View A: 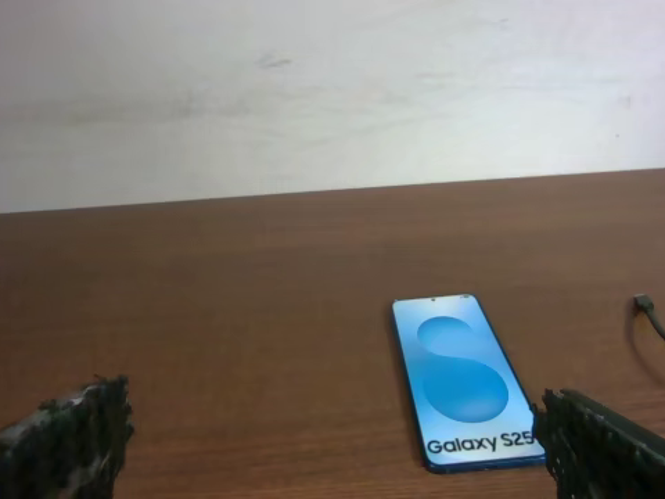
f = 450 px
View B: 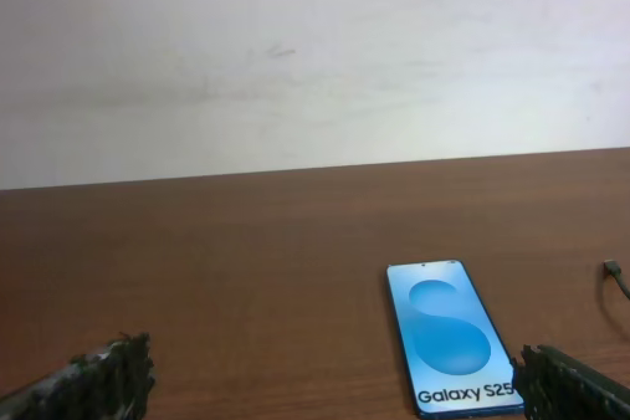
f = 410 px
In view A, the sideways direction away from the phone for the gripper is left.
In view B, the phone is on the right.
